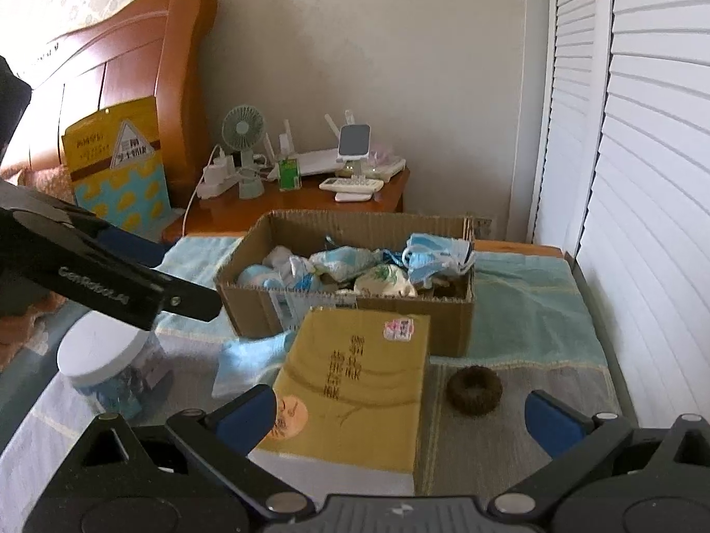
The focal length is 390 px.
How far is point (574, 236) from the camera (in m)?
0.481
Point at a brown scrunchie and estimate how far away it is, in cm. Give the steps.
Location: (474, 389)
Opposite edges: (447, 381), (500, 399)
Size in the image = √((500 − 447)² + (399 − 381)²) = 56 px
Physical size ≈ 4.3 cm
Depth = focal length × physical size ÷ size in the image = 390 × 4.3 ÷ 56 = 29.9 cm
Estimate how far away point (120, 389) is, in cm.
25.1
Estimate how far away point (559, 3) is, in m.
0.596
